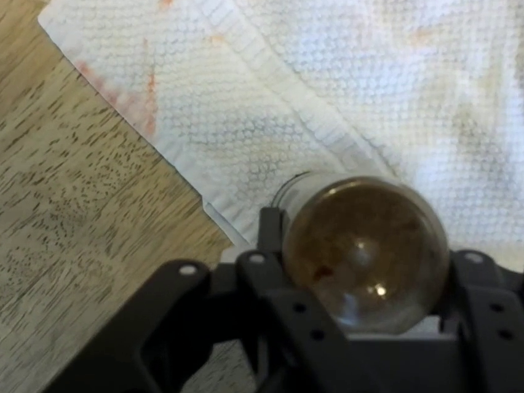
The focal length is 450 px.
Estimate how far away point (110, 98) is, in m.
0.220
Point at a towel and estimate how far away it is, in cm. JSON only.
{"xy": [442, 98], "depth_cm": 22.1}
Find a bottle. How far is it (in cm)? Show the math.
Pixel: (364, 245)
Edges: (282, 250), (449, 258)
Size in the image = sqrt((449 - 282)^2 + (258 - 250)^2) = 167 px
True size: about 4.7 cm
Depth = focal length * true size / size in the image = 450 * 4.7 / 167 = 12.7 cm
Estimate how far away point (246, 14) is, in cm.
21.5
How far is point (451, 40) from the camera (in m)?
0.218
